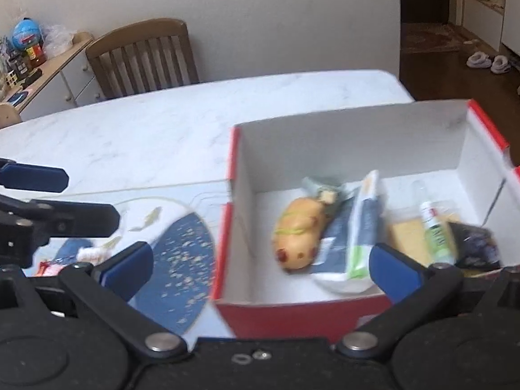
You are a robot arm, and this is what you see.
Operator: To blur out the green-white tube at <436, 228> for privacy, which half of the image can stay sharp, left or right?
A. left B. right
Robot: A. left
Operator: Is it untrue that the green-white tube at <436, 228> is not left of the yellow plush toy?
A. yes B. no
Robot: B. no
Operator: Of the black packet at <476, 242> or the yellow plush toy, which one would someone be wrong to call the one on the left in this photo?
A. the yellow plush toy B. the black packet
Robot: B. the black packet
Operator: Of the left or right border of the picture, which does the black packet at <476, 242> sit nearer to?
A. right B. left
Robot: A. right
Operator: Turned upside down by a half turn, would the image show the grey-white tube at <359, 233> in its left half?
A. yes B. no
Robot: A. yes
